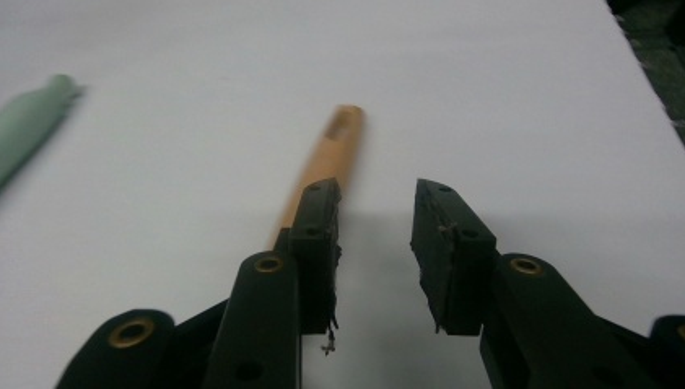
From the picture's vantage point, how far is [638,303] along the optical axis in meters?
0.13

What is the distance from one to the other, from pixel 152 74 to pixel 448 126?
0.21 metres

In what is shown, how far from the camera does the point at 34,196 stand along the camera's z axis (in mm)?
200

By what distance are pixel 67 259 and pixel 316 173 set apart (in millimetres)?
132

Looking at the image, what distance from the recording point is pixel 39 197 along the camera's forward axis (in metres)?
0.20

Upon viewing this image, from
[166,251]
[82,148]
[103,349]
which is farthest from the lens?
[82,148]

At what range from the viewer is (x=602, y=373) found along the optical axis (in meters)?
0.05

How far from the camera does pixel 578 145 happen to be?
0.543 ft

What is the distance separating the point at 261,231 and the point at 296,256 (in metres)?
0.09

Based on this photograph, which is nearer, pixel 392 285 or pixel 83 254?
pixel 392 285

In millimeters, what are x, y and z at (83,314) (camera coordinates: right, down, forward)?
(-114, 53, 155)

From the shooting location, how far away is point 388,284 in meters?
0.14

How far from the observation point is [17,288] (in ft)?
0.55

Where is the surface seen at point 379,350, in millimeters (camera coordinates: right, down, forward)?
(14, 57, 129)

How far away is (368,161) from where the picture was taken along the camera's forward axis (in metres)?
0.18

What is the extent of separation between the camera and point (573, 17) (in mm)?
217

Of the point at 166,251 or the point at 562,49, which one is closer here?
the point at 166,251

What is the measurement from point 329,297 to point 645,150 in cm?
16.7

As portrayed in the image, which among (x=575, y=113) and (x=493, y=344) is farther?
(x=575, y=113)

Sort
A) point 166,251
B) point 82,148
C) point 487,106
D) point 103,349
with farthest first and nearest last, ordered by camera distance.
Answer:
point 82,148 → point 487,106 → point 166,251 → point 103,349

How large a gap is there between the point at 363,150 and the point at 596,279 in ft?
0.37

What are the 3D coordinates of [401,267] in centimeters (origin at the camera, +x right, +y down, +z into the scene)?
(2.4, 3.0, 14.6)

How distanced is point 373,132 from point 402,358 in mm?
111
